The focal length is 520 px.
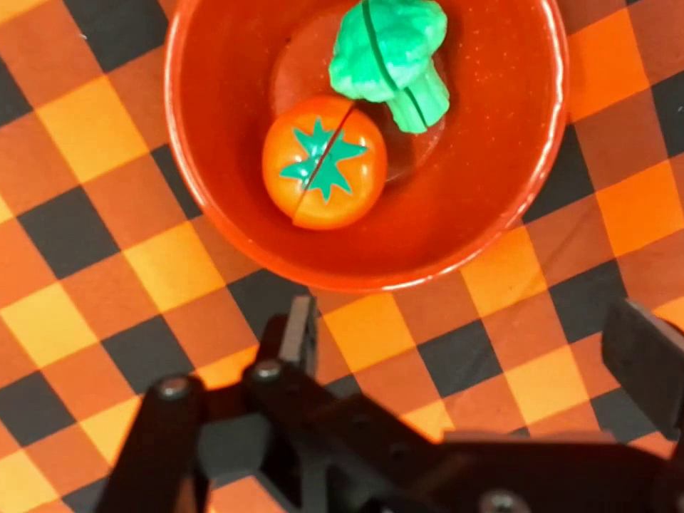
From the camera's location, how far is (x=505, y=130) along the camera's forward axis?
231 millimetres

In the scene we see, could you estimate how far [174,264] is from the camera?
0.30m

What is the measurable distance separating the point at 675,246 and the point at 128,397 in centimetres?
33.3

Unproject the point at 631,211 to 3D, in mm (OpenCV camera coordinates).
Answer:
(159, -25, 283)

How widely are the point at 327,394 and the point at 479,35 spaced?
19.3 centimetres

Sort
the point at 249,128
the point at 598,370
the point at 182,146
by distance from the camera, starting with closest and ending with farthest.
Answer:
the point at 182,146 → the point at 249,128 → the point at 598,370

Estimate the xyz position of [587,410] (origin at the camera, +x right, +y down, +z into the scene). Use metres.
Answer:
(0.152, 0.095, 0.318)

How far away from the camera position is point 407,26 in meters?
0.21

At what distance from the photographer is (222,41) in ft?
0.78

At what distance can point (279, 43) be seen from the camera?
260 mm

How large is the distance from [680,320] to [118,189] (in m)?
0.33

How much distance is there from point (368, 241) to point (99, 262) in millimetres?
156

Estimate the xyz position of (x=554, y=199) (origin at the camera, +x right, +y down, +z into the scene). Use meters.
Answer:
(0.116, -0.031, 0.282)

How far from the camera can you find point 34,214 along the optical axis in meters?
0.29

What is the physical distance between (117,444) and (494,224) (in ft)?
0.89

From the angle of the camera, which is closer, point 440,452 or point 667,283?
point 440,452

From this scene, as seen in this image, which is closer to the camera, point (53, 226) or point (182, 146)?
point (182, 146)

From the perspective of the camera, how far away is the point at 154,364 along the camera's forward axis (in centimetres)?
31.9

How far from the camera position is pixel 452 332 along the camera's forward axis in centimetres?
30.5

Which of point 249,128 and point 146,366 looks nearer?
point 249,128

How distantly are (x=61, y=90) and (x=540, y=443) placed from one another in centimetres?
27.8

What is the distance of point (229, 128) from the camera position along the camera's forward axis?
0.25 meters

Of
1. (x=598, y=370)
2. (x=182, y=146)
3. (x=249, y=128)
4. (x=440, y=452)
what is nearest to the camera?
(x=440, y=452)
